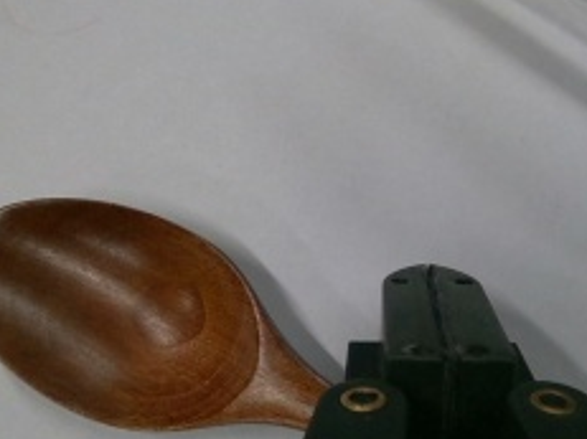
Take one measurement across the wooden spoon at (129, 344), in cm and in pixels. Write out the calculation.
Physical span: about 4.0 cm
Edge pixels: (93, 417), (187, 231)
Apparent span = sqrt((187 - 93)^2 + (417 - 231)^2) = 208 px
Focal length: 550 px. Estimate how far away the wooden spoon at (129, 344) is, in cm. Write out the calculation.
Depth = focal length * physical span / apparent span = 550 * 4.0 / 208 = 10.6 cm
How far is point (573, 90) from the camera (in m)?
0.130
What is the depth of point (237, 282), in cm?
10.8
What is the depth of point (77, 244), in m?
0.108
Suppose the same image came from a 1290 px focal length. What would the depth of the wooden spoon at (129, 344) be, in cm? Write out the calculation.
Depth = focal length * physical span / apparent span = 1290 * 4.0 / 208 = 24.8 cm
